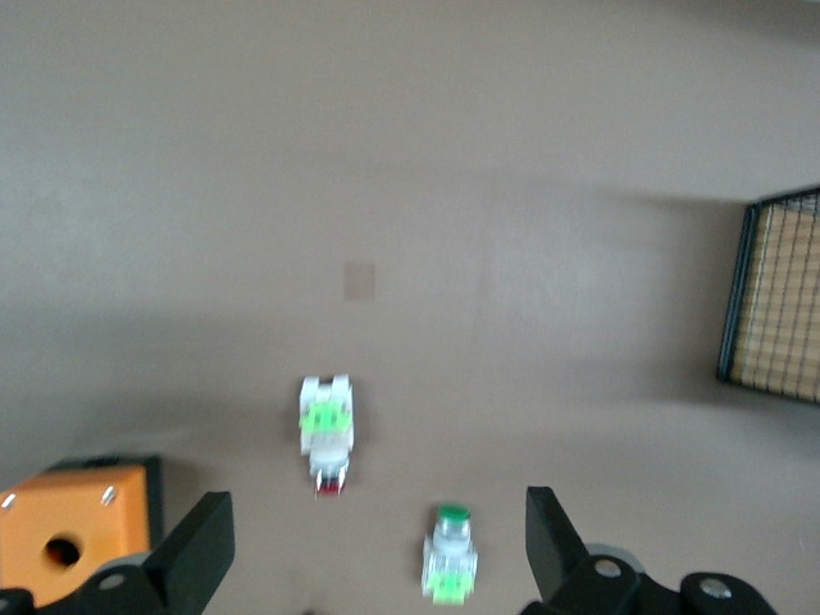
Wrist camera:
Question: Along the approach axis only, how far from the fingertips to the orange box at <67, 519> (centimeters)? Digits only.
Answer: 12.8

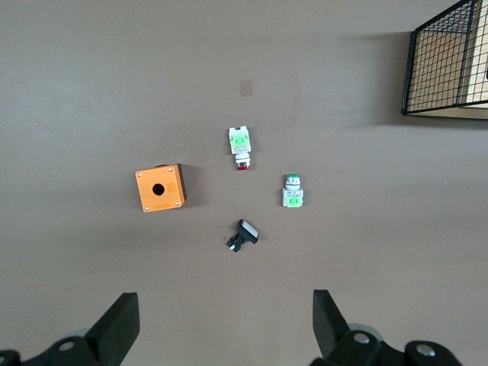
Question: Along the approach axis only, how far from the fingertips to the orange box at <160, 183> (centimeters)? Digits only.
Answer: 37.2

